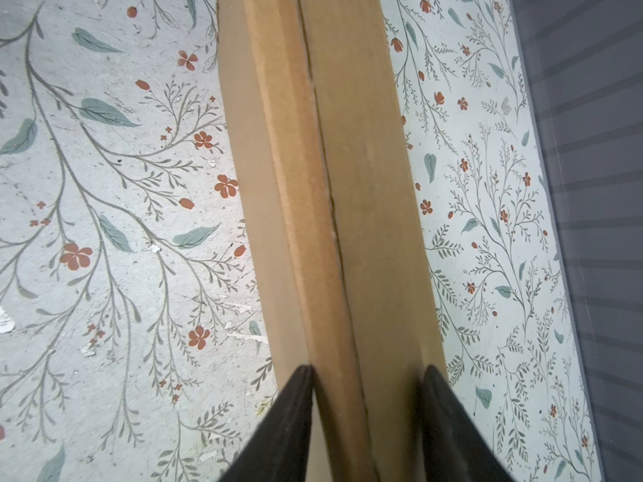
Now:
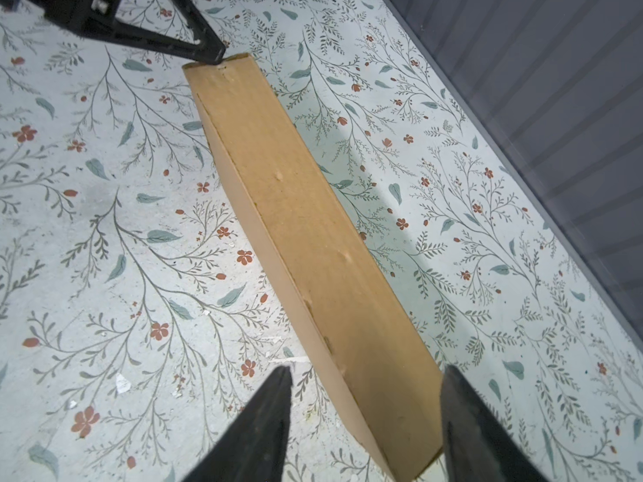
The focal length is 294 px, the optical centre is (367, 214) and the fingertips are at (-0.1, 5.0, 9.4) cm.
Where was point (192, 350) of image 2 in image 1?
[123, 295]
